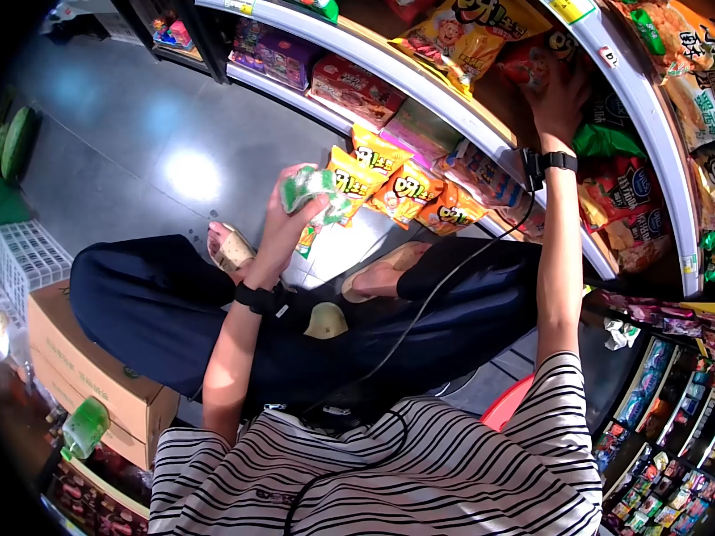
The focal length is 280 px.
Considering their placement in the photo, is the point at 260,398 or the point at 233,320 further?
the point at 260,398

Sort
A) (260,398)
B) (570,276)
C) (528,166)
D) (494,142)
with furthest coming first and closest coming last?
(260,398), (494,142), (528,166), (570,276)

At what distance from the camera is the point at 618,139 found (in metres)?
0.243

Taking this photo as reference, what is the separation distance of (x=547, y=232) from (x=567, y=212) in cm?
4.5

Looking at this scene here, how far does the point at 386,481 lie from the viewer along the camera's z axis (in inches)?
9.11

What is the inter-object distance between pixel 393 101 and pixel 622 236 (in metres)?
0.594

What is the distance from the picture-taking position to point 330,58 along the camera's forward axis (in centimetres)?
44.0

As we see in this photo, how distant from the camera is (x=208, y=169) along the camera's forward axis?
65.9 centimetres

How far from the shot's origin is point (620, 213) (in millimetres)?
324

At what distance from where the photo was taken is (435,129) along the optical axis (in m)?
0.531

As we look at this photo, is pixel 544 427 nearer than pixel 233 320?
Yes

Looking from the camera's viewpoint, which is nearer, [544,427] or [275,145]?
[544,427]

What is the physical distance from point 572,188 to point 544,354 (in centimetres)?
24.1

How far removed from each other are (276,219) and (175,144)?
22.76 inches

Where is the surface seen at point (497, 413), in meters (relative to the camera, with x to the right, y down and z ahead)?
(0.275, 0.300, 0.448)

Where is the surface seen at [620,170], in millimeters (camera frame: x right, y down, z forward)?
(452, -173, 288)

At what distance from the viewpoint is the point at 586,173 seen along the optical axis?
1.129 feet

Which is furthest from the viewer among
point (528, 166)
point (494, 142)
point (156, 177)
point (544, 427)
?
point (156, 177)

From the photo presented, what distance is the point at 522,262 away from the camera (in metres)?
0.374

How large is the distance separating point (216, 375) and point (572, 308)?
0.521 meters

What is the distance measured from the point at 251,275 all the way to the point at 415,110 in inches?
18.45

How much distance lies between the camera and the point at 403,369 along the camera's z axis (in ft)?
1.371

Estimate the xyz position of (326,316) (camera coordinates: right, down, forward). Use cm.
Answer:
(-8.6, 13.2, 73.8)
